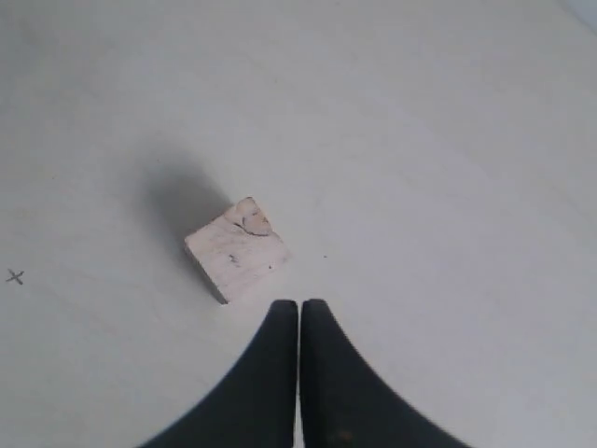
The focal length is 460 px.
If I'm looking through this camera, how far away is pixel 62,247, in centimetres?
Approximately 24.0 centimetres.

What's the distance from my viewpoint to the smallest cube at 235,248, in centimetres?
Estimated at 22.2 centimetres.

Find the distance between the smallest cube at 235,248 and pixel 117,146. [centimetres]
Straight line: 9.5 centimetres.

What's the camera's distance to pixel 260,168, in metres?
Roughly 0.275 metres.

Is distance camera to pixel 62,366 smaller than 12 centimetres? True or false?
False

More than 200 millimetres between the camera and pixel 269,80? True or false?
True

